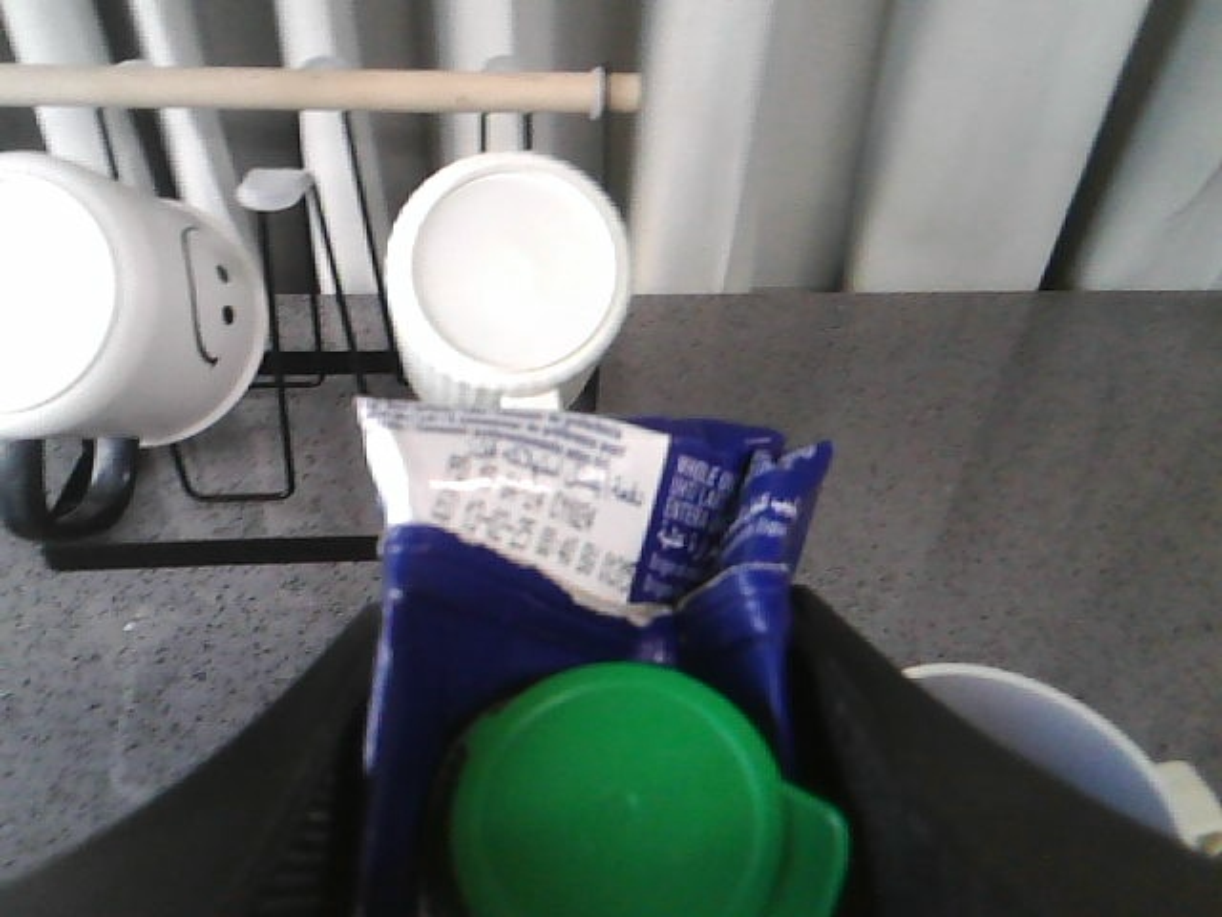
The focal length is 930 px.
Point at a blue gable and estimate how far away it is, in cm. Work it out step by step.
Position in the image: (575, 575)
Opposite edges: (379, 657), (784, 652)
Apparent span = √((784 - 379)² + (657 - 652)²) = 405 px
True span ≈ 4.0 cm
Distance from the camera = focal length · true span / apparent span = 930 · 4.0 / 405 = 9.2 cm
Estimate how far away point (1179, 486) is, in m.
0.432
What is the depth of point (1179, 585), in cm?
38.6
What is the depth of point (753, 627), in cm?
9.7
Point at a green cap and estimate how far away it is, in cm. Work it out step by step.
Position in the image: (621, 791)
Opposite edges: (447, 789), (804, 789)
Apparent span = 804 - 447 = 357 px
True span ≈ 3.2 cm
Distance from the camera = focal length · true span / apparent span = 930 · 3.2 / 357 = 8.3 cm
